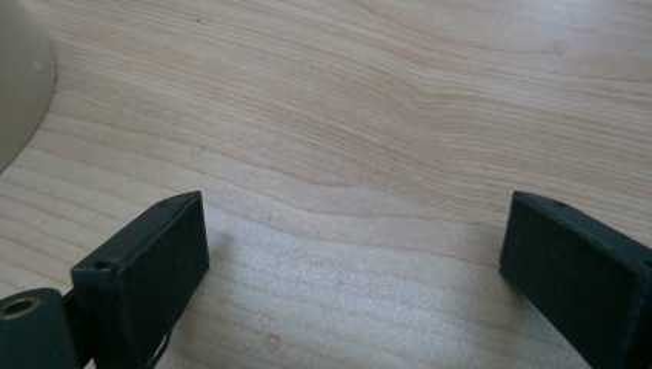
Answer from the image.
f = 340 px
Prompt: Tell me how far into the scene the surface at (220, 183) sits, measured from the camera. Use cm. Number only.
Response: 11

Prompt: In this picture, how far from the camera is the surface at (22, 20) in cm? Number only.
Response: 12

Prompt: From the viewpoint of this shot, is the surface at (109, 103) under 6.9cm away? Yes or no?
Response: no

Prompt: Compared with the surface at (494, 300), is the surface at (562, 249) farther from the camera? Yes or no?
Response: no

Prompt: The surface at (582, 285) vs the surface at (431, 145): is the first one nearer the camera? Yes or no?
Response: yes

